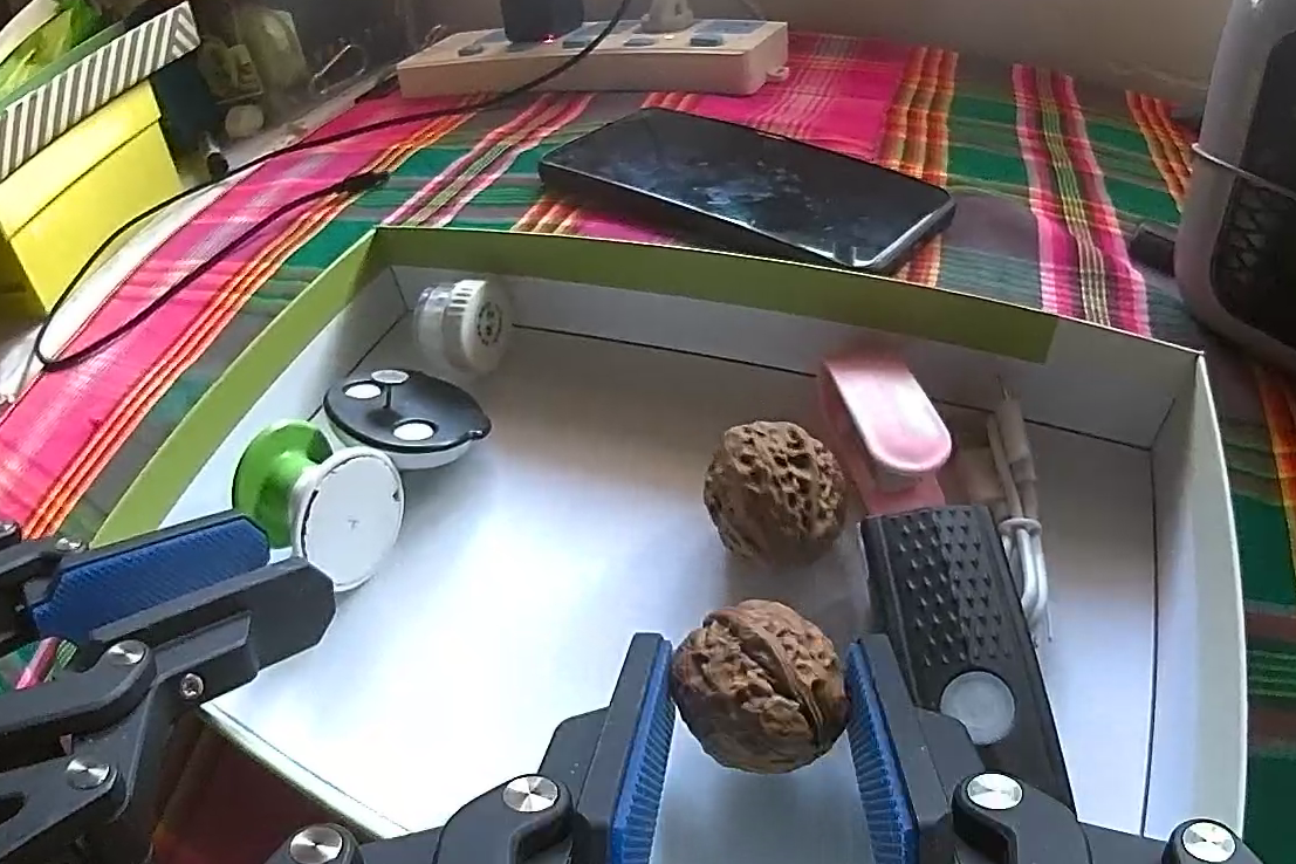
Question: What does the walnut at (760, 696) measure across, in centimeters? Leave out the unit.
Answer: 2.7

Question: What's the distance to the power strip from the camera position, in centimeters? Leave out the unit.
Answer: 33.7

